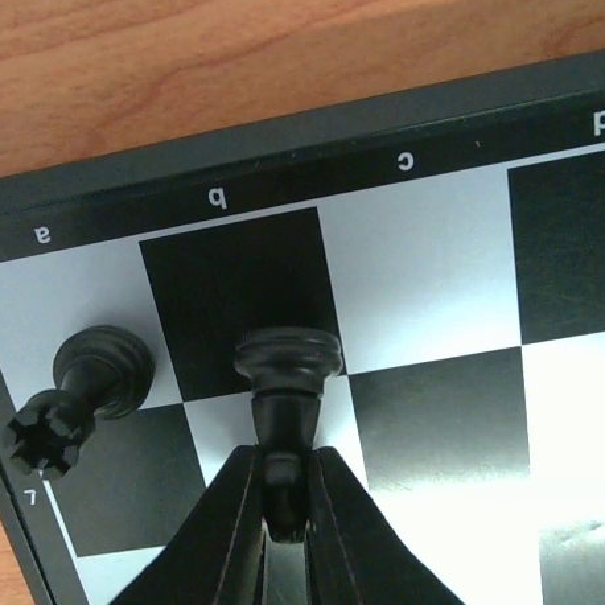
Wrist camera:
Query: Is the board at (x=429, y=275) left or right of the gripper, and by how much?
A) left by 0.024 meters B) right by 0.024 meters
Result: B) right by 0.024 meters
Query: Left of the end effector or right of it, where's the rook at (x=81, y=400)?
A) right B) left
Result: B) left
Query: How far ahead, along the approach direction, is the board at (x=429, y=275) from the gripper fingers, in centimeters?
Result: 1.1 centimeters
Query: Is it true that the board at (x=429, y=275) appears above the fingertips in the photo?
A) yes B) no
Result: A) yes
